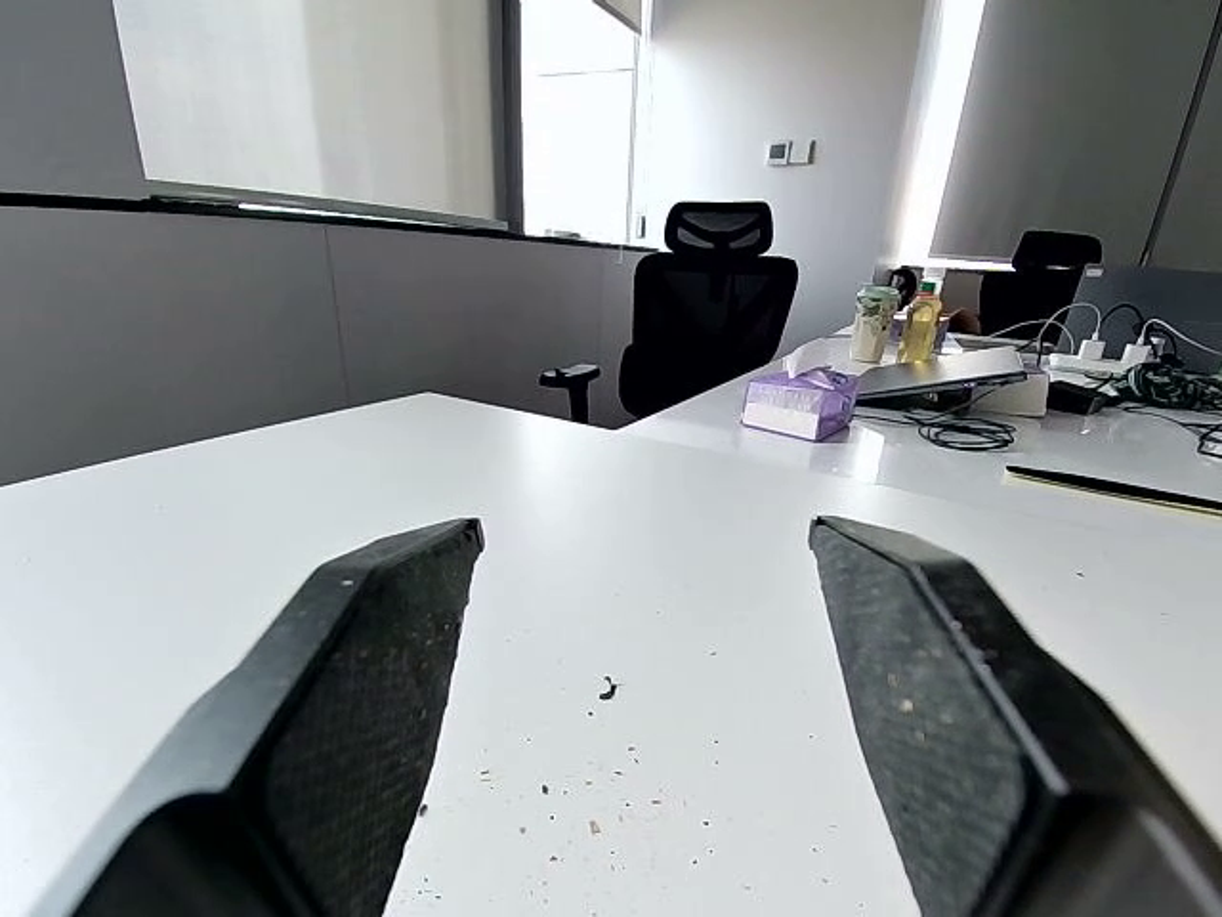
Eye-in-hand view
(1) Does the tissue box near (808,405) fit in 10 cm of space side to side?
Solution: yes
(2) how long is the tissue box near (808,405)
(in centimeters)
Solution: about 12.4 cm
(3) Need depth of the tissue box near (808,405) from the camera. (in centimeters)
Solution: about 63.6 cm
